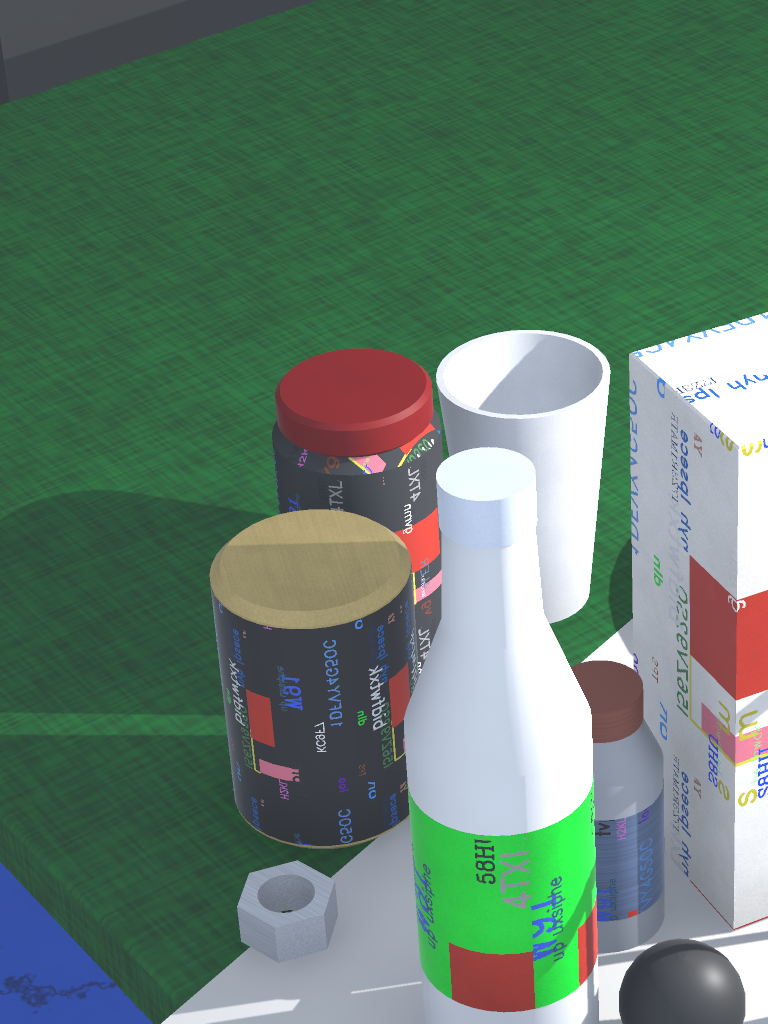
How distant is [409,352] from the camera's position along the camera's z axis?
1.379 m

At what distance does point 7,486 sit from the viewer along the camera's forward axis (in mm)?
1299

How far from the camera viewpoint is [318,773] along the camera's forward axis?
1.046 metres

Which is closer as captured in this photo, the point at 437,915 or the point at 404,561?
the point at 437,915

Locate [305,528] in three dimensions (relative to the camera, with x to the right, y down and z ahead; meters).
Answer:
(-0.029, 0.006, 1.055)

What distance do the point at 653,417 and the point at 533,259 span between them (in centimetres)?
50.2

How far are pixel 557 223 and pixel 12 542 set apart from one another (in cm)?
37.6

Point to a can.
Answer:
(317, 675)

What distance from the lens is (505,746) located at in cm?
87.8

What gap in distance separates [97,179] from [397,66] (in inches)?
8.19

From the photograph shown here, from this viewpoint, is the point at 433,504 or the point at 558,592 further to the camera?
the point at 558,592

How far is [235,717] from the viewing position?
1.053 meters

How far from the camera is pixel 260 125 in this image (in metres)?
1.602

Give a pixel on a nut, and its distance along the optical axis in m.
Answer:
(290,926), 1.012 m

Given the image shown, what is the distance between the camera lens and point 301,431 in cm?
107.6

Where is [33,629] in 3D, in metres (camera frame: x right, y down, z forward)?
(-0.148, 0.050, 1.203)

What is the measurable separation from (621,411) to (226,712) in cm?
33.2

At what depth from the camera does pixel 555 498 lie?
3.752ft

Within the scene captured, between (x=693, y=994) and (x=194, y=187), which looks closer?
(x=693, y=994)
